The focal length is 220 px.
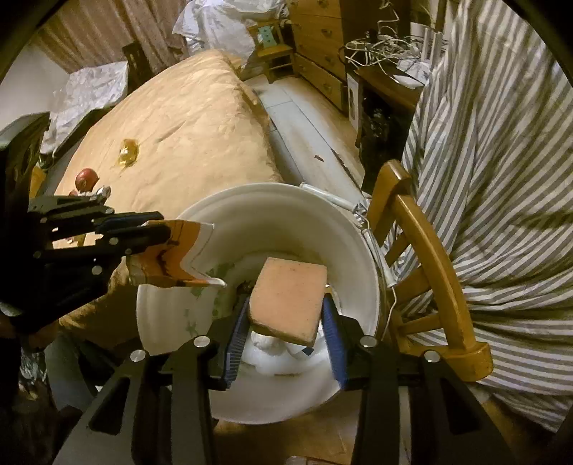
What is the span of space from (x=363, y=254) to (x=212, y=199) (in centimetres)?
18.2

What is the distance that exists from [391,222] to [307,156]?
0.84m

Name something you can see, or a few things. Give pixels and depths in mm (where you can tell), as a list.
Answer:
- striped shirt (501, 161)
- wooden chair (423, 250): 223 mm
- pink-orange sponge block (290, 300): 117 mm

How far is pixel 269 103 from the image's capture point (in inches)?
52.04

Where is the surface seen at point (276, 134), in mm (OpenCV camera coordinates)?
(-56, -612, 1143)

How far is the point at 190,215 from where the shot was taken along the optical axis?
0.25 metres

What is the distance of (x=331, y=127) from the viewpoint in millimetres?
1095

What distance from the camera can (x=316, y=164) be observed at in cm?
99.3

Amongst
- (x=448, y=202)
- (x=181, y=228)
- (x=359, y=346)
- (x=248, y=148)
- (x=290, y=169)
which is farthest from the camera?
(x=290, y=169)

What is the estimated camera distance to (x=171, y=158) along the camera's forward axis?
14.03 inches

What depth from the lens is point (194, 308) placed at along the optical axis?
274mm

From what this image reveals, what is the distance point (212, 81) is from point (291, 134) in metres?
0.66

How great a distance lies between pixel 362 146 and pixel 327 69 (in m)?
0.69

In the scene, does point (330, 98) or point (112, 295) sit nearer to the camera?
point (112, 295)

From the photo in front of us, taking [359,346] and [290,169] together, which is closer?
[359,346]

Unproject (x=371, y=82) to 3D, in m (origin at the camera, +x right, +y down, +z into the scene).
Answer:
(0.300, -0.561, 0.578)

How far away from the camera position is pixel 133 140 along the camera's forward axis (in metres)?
0.44

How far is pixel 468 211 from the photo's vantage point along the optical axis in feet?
1.29
